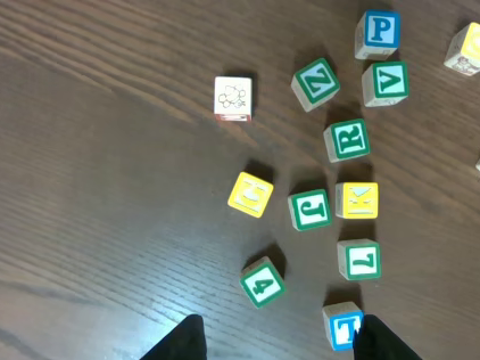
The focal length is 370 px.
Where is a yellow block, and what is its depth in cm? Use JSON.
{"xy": [248, 197], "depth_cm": 30.7}
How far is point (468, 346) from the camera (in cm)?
35.5
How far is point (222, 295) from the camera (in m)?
0.337
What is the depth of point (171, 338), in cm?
7.8
